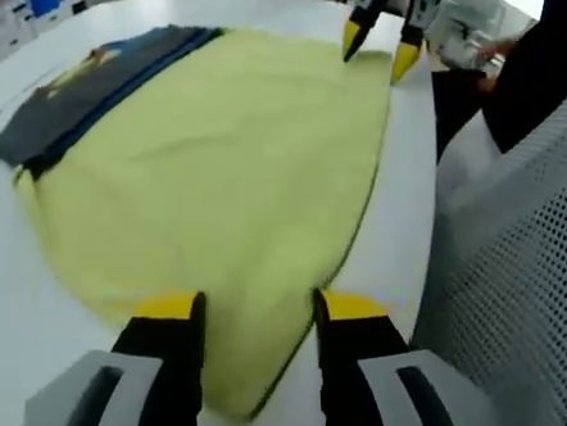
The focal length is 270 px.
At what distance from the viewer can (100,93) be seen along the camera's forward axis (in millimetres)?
232

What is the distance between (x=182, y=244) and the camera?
0.14 m

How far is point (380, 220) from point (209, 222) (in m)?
0.10

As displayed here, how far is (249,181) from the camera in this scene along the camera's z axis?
17.4 cm

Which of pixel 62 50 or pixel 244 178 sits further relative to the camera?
pixel 62 50

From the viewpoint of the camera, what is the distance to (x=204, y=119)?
0.21 metres

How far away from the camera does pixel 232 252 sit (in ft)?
0.48

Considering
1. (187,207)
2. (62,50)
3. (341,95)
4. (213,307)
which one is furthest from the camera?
(62,50)

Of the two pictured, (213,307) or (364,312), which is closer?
(364,312)

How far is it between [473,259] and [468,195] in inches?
2.07

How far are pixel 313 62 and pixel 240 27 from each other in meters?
0.16

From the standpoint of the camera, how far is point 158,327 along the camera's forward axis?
83 millimetres

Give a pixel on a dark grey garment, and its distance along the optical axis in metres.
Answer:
[86, 89], 0.240 metres

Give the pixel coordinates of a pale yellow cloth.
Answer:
(235,185)

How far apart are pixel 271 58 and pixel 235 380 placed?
1.000 ft

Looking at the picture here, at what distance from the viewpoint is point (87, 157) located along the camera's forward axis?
0.587ft

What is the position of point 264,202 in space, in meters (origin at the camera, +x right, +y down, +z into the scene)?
(-0.011, -0.007, 0.165)

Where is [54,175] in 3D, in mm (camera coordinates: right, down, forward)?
(-186, -25, 164)

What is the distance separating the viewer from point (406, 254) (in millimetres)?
149
